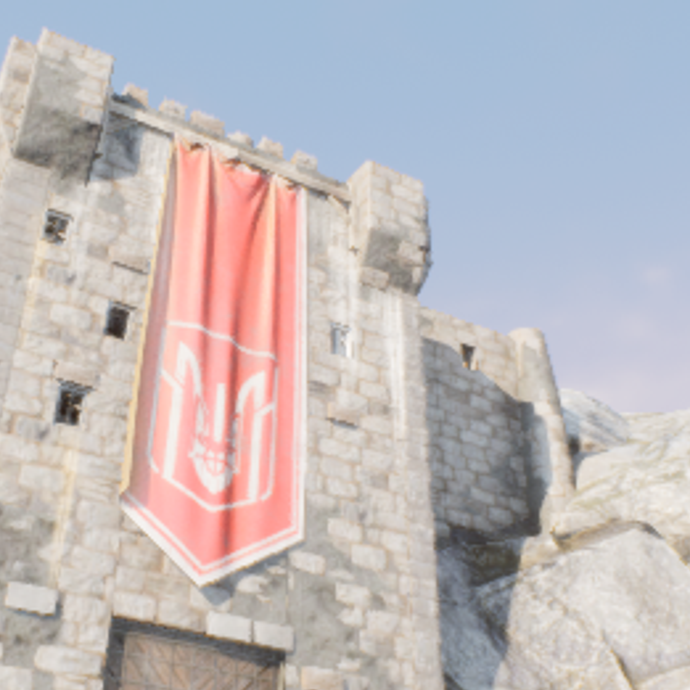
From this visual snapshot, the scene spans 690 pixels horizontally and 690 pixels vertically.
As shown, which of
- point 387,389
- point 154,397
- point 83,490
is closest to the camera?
point 83,490

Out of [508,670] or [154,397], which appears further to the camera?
[508,670]

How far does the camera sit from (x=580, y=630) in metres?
18.5

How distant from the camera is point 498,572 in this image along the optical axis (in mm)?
20022

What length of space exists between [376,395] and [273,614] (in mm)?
5123

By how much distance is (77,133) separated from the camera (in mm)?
15313

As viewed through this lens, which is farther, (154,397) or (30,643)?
(154,397)

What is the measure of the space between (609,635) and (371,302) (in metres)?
8.20

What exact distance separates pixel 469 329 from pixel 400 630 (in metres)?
11.0

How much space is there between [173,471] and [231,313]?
11.5 feet

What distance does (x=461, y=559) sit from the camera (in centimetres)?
2019

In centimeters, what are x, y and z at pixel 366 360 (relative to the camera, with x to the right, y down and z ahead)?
(28, 34, 1737)

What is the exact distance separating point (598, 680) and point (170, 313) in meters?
10.9

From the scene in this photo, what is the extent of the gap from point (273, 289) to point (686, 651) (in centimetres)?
1070

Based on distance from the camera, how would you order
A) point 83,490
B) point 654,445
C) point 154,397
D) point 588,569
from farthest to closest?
point 654,445 → point 588,569 → point 154,397 → point 83,490

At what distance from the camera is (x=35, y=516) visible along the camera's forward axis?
1202 centimetres

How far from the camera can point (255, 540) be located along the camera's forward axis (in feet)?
45.6

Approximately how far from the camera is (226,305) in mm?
15668

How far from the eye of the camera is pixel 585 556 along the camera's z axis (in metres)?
19.9

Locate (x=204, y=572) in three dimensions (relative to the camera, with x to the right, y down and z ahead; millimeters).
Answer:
(-2235, 3578, 13007)

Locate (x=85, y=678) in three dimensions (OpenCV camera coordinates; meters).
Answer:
(-3.70, 4.77, 11.43)

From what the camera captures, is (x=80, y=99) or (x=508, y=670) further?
(x=508, y=670)

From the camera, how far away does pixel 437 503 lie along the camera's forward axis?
20862mm
